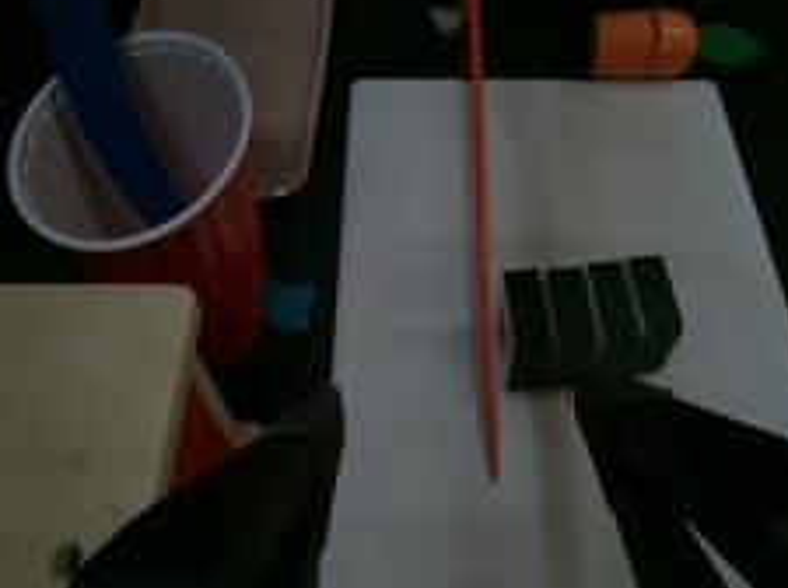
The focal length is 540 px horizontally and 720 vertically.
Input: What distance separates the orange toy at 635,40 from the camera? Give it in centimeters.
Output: It's about 40 centimeters away.
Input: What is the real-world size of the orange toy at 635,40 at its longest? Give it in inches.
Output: Approximately 3 inches.
